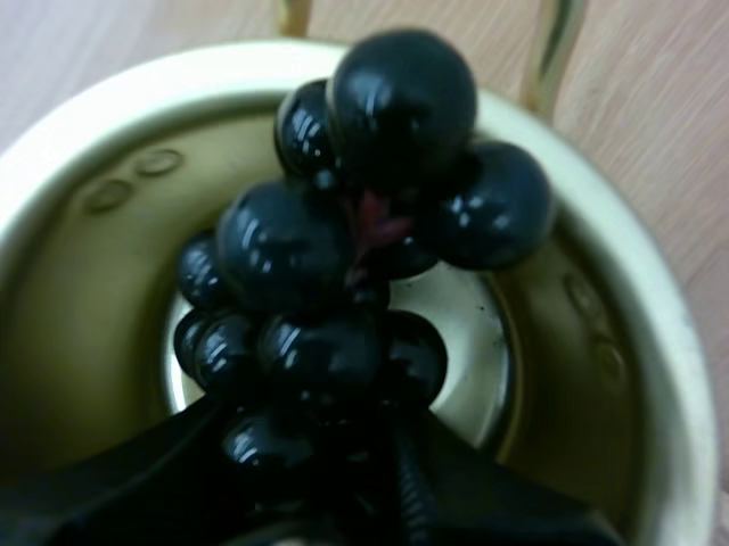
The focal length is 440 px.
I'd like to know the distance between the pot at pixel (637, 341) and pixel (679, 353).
0.007 meters
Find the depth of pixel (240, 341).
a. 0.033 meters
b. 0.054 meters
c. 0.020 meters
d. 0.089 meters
d
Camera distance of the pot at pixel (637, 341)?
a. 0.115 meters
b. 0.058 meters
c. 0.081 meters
c
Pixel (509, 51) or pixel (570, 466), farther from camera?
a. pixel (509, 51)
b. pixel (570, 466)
a
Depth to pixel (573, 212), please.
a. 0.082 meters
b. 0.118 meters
a
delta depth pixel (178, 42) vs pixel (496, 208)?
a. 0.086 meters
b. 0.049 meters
a
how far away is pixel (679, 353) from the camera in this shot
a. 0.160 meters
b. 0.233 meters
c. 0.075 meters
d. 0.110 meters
c
